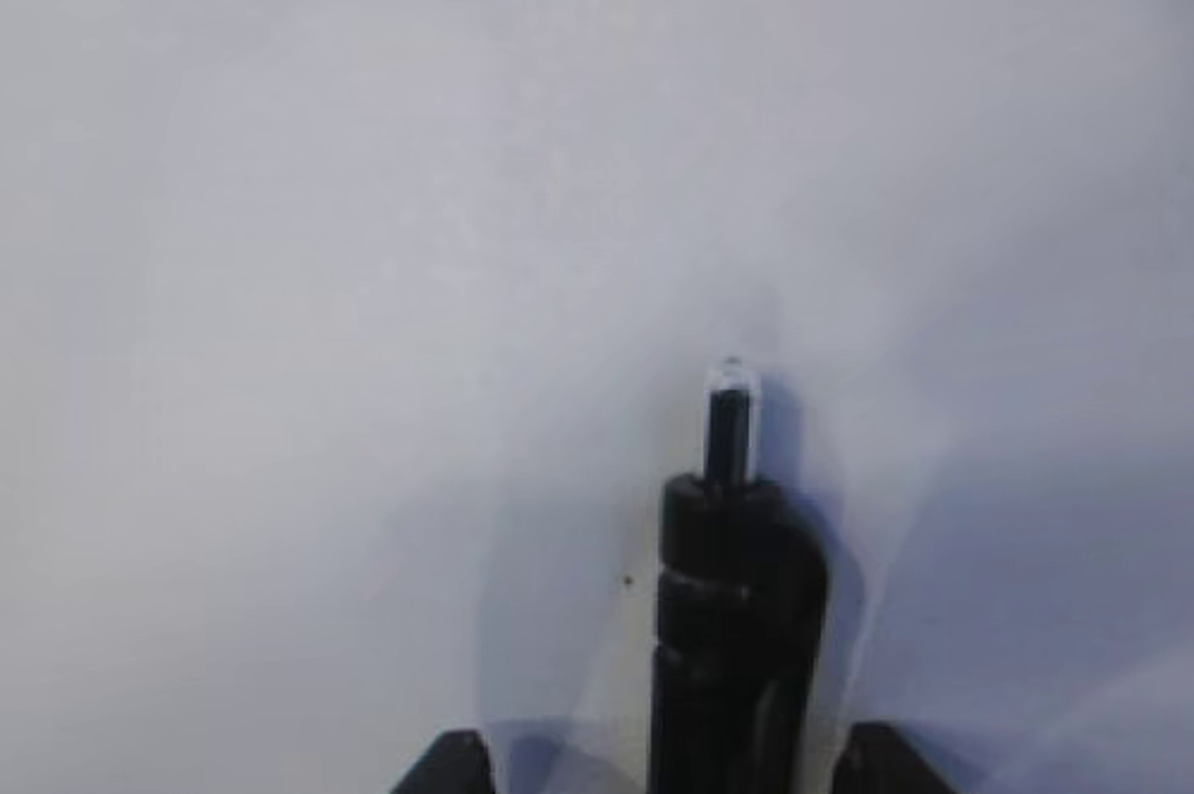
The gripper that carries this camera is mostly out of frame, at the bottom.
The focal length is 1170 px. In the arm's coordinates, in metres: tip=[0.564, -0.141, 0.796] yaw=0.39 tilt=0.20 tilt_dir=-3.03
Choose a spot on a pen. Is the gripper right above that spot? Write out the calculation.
Pen: pixel (714, 778)
Going straight down, the gripper lands at: (657, 763)
Error right in the picture ≈ 0.007 m
Error up in the picture ≈ 0.003 m
Picture right, in the arm's axes = (cos(yaw), sin(yaw)) = (cos(0.39), sin(0.39)) = (0.925, 0.380)
Picture up, in the arm's axes = (-sin(yaw), cos(yaw)) = (-0.380, 0.925)
Move = error right * picture right + error up * picture up = 0.007 * (0.925, 0.380) + 0.003 * (-0.380, 0.925) = (0.005, 0.005) m
Target = tip + move = (0.564, -0.141) + (0.005, 0.005) = (0.569, -0.136) m
Length of the move = sqrt(0.005^2 + 0.005^2) = 0.007 m
Lined up (within 0.02 m)? 0.007 < 0.02, so yes
